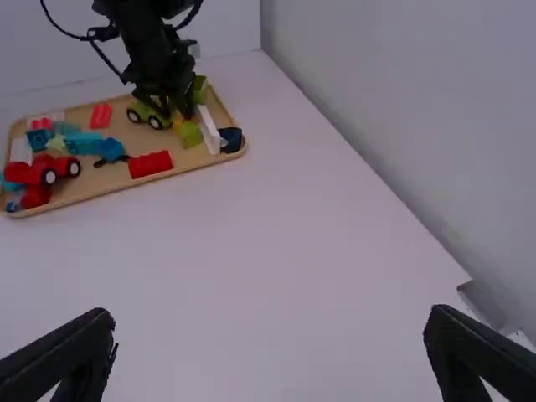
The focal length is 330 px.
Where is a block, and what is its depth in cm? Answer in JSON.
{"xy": [190, 136], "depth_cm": 54.9}
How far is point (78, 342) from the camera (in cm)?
7.8
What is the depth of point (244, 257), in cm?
41.8
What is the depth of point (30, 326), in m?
0.357
